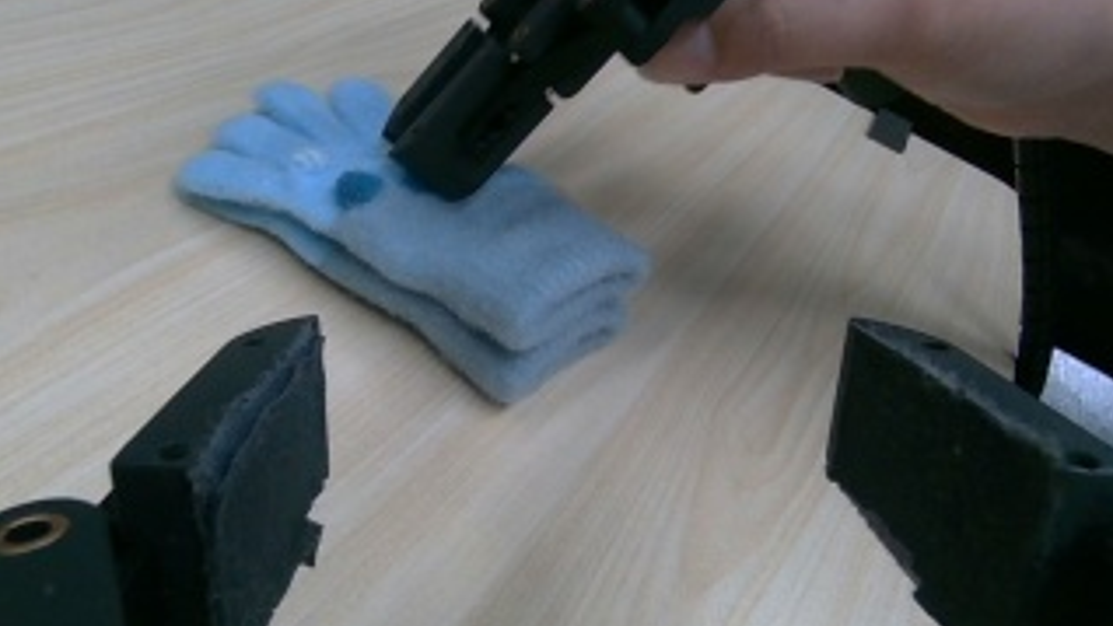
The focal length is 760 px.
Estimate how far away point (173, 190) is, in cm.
22.1
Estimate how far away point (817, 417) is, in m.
0.23
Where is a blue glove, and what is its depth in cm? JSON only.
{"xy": [495, 267], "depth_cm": 19.3}
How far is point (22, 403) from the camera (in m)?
0.16
